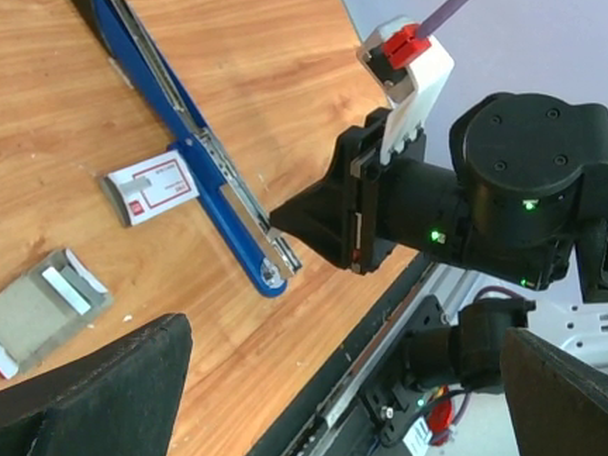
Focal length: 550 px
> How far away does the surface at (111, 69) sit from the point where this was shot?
~43.0 cm
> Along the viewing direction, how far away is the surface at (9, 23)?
~38.0 cm
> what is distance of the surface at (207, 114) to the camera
~48.8 cm
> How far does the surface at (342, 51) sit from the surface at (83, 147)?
~38.9 cm
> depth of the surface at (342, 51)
~68.7 cm
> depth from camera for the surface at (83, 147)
~39.4 cm
